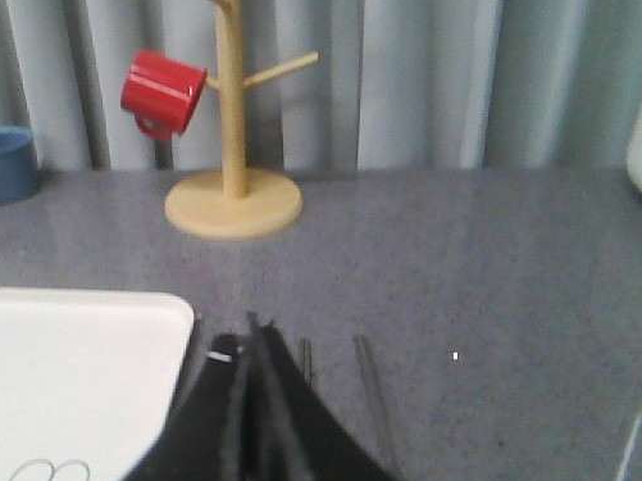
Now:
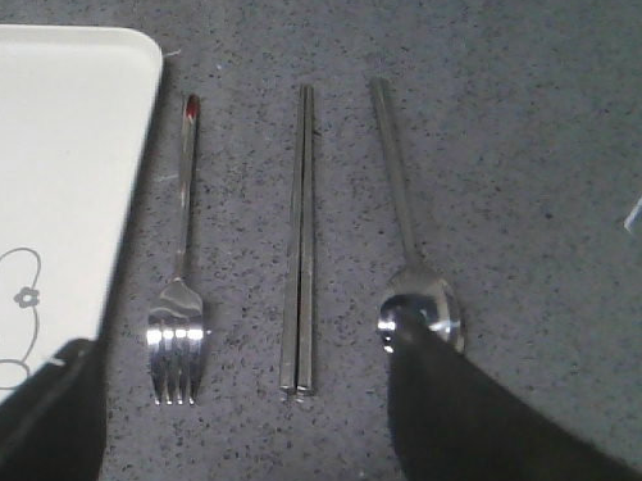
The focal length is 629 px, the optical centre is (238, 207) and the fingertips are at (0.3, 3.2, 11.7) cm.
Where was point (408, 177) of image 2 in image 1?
[387, 411]
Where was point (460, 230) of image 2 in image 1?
[430, 453]
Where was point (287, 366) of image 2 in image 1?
out of view
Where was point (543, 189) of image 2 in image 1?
[495, 422]
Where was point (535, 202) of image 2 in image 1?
[488, 432]
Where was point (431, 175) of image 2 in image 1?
[405, 410]
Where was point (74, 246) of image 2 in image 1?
[118, 460]
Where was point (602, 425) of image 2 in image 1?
out of view
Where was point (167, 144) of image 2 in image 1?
[194, 381]
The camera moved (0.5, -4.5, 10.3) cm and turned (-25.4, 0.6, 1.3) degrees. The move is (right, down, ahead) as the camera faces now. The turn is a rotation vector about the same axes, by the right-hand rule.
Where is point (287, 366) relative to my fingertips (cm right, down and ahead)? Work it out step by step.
In image 1: out of view, so can't triangulate
Estimated depth ~ 26.9 cm
Right of the camera = (x - centre x) * depth / focal length = (287 - 238) * 26.9 / 629 = 2.1 cm
Down from the camera = (y - centre y) * depth / focal length = (366 - 207) * 26.9 / 629 = 6.8 cm
From the fingertips = (right, down, depth) - fingertips = (2.1, 6.8, 26.9) - (0.3, 3.2, 11.7) = (1.8, 3.6, 15.2) cm
Would the fingertips close on that exact spot? no
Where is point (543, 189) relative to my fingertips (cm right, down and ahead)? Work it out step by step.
In image 1: (495, 422)
Lens distortion: small
With the camera's turn undone = (495, 422) rotated by (25.4, -0.6, -1.3) degrees = (477, 129)
Disparity in x = 477 - 543 = -66 px
Pixels from centre = 477 - 238 = 239 px
Depth = (focal length * move right - pixels from centre * move ahead) / disparity = (629 * 0.5 - 239 * 10.3) / (-66) = (314.5 - 2461.7) / (-66) = -2147.2 / (-66) = 32.5 cm
Right of the camera = (x - centre x) * depth / focal length = (543 - 238) * 32.5 / 629 = 15.8 cm
Down from the camera = (y - centre y) * depth / focal length = (189 - 207) * 32.5 / 629 = -0.9 cm
From the fingertips = (right, down, depth) - fingertips = (15.8, -0.9, 32.5) - (0.3, 3.2, 11.7) = (15.5, -4.1, 20.8) cm
Would the fingertips close on that exact spot? no
